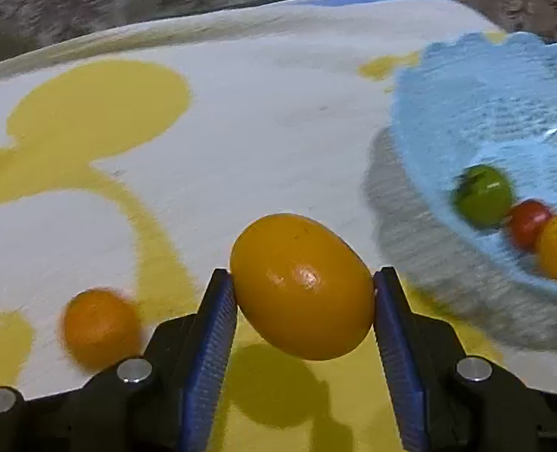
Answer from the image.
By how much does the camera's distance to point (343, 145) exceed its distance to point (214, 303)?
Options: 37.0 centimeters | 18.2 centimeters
18.2 centimeters
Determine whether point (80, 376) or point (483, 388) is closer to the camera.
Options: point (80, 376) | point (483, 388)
point (483, 388)
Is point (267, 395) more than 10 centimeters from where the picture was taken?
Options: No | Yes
Yes
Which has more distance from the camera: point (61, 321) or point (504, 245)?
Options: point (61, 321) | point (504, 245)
point (504, 245)
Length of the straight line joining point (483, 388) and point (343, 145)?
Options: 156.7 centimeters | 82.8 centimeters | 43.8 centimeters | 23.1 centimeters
23.1 centimeters
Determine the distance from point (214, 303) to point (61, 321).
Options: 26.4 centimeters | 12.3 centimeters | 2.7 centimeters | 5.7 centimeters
12.3 centimeters
